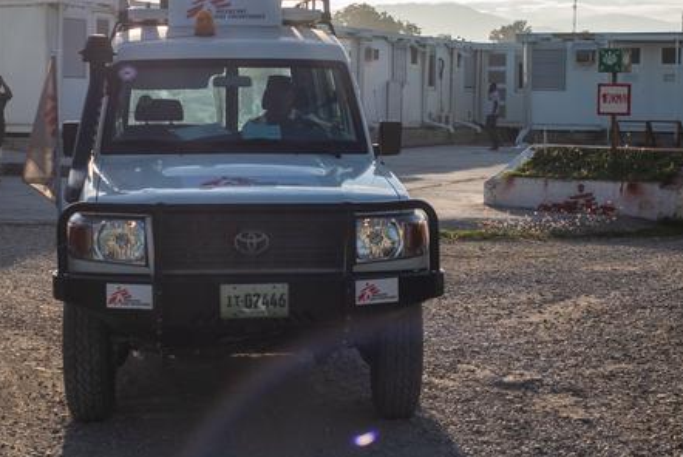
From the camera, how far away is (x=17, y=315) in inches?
390

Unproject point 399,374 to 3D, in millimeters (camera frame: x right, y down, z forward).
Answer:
(287, 729, 6792)

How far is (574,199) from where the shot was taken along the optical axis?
18.1 metres

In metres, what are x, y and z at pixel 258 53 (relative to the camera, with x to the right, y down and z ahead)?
(-0.48, -1.03, 7.83)

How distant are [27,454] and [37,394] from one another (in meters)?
1.22

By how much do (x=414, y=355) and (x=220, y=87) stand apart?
81.5 inches

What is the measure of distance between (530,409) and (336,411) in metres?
1.04

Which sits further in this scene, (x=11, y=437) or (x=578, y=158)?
(x=578, y=158)

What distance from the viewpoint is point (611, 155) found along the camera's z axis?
19.0 meters

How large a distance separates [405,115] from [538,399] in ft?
107

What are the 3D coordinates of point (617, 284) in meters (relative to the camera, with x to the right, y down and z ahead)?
(2.40, 0.49, 11.94)

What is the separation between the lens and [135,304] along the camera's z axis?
6.27 m

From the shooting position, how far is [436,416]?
23.3 ft

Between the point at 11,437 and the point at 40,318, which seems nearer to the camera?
the point at 11,437

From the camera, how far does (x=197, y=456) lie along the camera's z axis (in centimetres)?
630

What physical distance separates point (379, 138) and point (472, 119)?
38532 mm

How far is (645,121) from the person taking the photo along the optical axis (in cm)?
3875

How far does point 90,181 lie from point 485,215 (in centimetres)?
1120

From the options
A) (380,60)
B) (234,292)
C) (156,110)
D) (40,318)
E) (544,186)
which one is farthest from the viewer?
(380,60)

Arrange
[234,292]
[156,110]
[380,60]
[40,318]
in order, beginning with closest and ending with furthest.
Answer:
[234,292], [156,110], [40,318], [380,60]

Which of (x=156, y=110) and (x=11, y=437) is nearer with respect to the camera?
(x=11, y=437)

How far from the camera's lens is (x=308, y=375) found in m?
8.16

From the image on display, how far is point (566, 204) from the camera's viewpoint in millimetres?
18119
